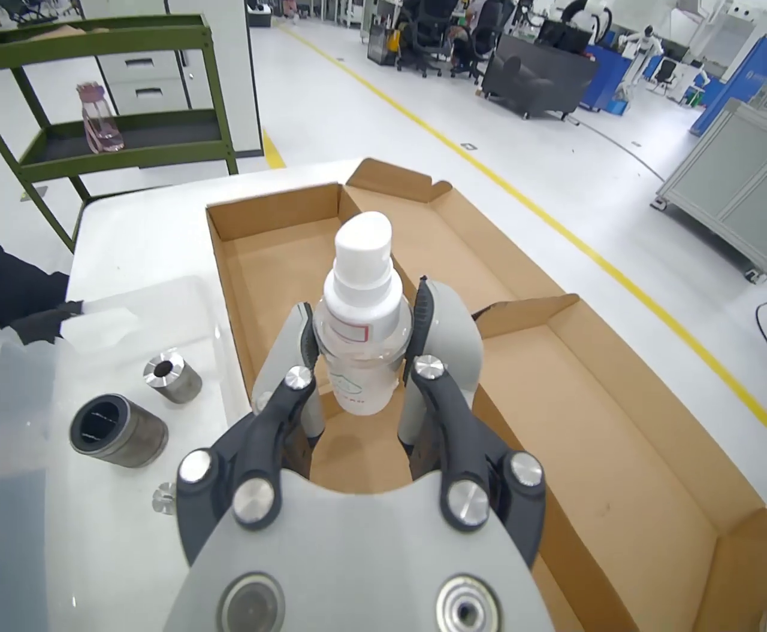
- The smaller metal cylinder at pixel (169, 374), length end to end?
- 0.06 m.
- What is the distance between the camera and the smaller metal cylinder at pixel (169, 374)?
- 0.28 m.
